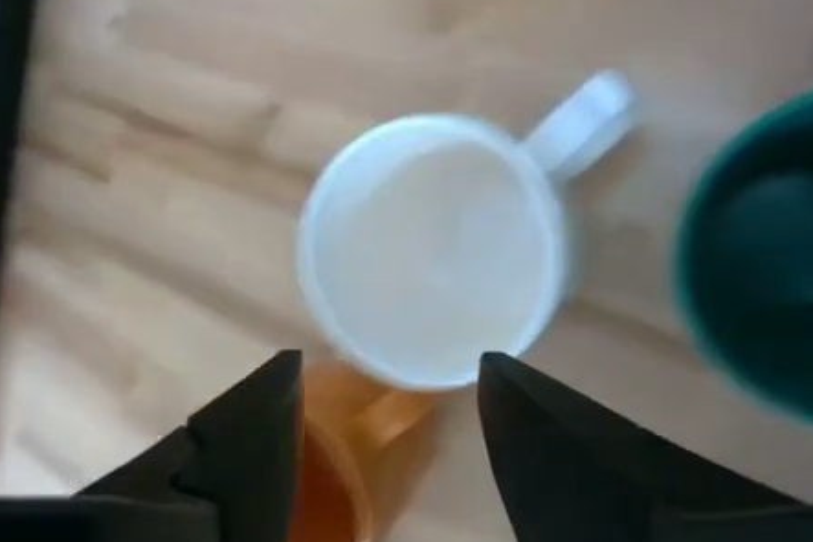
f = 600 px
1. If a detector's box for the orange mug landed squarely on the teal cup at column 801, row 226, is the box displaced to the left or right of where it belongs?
right
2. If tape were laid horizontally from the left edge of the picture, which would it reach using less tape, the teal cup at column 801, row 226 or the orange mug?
the orange mug
